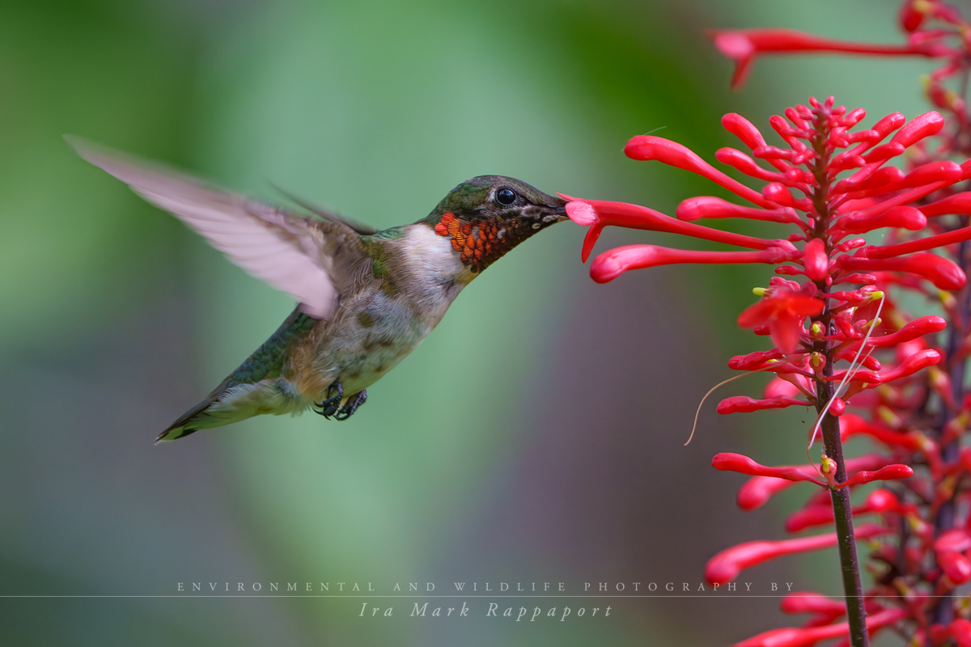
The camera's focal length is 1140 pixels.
The distance from the camera to the hummingbird located at (334, 281) is 170 mm.
When point (236, 331) and point (260, 244) are compared by distance to the camera, the closer is point (260, 244).
Measured from the camera, point (426, 150) is 223 mm away.
The camera depth at point (476, 454) is 227 mm.
